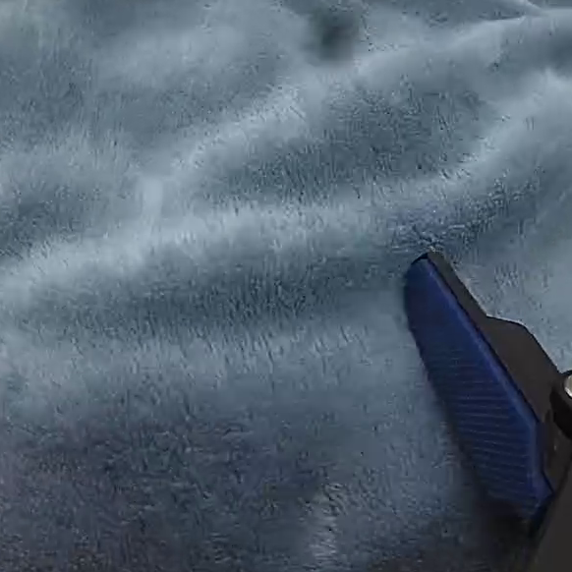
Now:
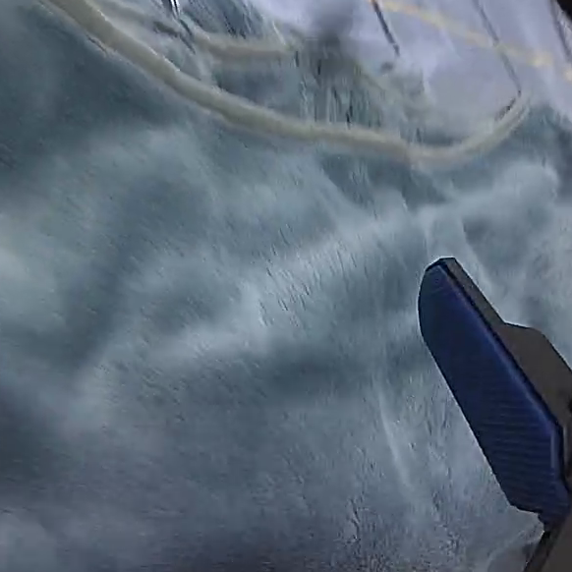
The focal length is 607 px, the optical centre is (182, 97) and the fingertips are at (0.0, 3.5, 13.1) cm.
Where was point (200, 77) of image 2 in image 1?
out of view
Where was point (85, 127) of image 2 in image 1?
out of view
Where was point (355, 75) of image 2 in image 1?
out of view
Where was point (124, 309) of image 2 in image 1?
out of view
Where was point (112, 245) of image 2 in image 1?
out of view
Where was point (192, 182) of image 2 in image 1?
[55, 51]
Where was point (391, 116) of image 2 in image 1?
out of view
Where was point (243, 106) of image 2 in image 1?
out of view
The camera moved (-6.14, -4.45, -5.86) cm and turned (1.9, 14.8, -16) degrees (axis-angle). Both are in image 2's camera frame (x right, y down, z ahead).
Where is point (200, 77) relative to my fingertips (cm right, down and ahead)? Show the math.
In image 1: out of view, so can't triangulate
Depth by eye ≈ 20.0 cm
Right of the camera = (x - centre x) * depth / focal length = (200 - 182) * 20.0 / 607 = 0.6 cm
Down from the camera = (y - centre y) * depth / focal length = (77 - 97) * 20.0 / 607 = -0.7 cm
From the fingertips = (right, down, depth) - fingertips = (0.6, -0.7, 20.0) - (0.0, 3.5, 13.1) = (0.6, -4.2, 6.9) cm
Between the fingers? no
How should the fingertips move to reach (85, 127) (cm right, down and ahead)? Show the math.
In image 1: out of view, so can't triangulate
Depth by eye ≈ 16.9 cm
Right of the camera = (x - centre x) * depth / focal length = (85 - 182) * 16.9 / 607 = -2.7 cm
Down from the camera = (y - centre y) * depth / focal length = (127 - 97) * 16.9 / 607 = 0.8 cm
From the fingertips = (right, down, depth) - fingertips = (-2.7, 0.8, 16.9) - (0.0, 3.5, 13.1) = (-2.7, -2.7, 3.8) cm
Between the fingers? no
